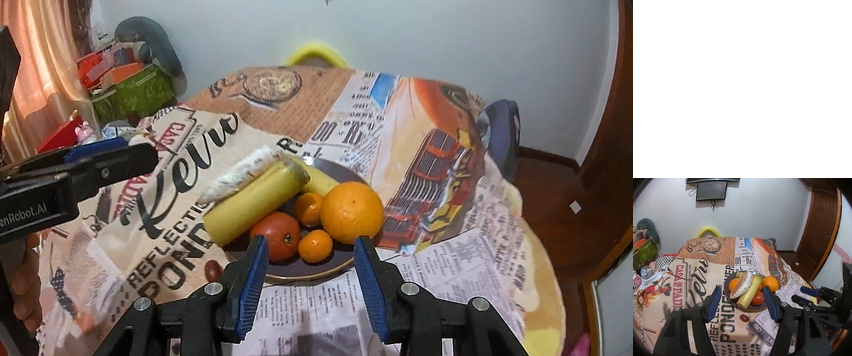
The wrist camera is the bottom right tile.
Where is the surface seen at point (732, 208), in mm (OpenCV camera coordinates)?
(-144, -829, 991)

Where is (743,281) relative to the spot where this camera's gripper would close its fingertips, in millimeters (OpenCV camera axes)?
(4, 5, 95)

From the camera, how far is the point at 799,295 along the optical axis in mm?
303

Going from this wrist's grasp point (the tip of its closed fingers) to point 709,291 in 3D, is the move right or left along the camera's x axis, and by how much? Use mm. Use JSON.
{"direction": "left", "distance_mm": 119}

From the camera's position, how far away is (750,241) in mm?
567

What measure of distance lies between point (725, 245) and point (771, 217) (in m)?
1.21

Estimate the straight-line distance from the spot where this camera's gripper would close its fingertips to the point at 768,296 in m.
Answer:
0.05

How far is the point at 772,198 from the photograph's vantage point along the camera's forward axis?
1.00 metres

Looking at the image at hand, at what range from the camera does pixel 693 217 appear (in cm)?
88.4

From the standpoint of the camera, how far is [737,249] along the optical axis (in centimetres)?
51.1

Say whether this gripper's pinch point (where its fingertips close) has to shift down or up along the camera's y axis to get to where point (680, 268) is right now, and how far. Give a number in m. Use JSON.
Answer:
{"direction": "up", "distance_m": 0.025}

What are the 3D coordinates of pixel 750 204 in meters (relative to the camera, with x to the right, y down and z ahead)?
(0.114, -0.928, 1.019)

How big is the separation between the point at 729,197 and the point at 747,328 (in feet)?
4.37

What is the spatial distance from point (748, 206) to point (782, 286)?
3.979 ft

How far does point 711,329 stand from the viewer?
0.566 ft

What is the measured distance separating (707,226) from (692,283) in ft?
3.53

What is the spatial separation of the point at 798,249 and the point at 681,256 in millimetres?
2362

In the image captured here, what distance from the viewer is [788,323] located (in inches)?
2.00

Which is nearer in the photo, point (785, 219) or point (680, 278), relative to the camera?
point (680, 278)

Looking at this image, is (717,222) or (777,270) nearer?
(777,270)

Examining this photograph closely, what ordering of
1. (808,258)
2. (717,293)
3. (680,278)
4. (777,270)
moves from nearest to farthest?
(717,293) < (680,278) < (777,270) < (808,258)

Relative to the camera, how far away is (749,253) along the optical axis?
1.596ft

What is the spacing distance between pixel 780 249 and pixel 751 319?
1.91 m

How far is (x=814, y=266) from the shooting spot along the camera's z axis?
144.2cm

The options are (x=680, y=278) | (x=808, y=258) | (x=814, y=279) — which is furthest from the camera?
(x=808, y=258)

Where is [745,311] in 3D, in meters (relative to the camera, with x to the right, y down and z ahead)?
(0.008, 0.141, 0.236)

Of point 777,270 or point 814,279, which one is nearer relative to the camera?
point 777,270
